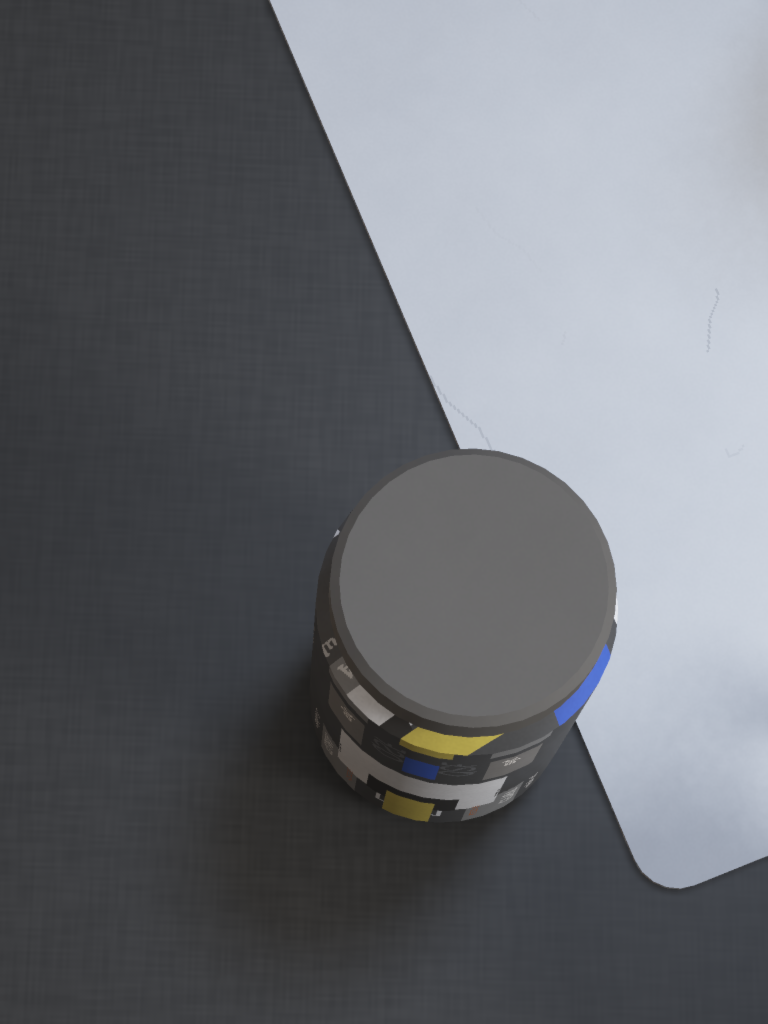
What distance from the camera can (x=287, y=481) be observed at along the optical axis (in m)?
0.663

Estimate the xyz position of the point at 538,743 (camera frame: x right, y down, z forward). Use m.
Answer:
(0.034, 0.051, 0.548)

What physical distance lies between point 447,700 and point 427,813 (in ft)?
0.339

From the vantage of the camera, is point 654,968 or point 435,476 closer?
point 435,476

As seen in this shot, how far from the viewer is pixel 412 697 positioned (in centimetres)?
52.2

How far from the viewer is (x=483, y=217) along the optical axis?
0.683m

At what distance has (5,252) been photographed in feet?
2.220

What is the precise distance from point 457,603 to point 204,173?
0.204 m

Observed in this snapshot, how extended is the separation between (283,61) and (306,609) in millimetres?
157

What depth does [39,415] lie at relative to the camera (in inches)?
26.16

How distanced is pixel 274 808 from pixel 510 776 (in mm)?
82

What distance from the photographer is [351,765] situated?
0.607 metres

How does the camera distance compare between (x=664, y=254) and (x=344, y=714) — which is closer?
(x=344, y=714)

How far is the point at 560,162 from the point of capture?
27.12 inches

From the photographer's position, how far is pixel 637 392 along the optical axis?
2.203ft

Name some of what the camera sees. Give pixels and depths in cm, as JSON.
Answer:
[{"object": "jar", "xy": [458, 633], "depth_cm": 52.6}]

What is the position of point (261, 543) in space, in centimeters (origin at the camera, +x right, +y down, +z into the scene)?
(-3.2, 0.8, 65.8)
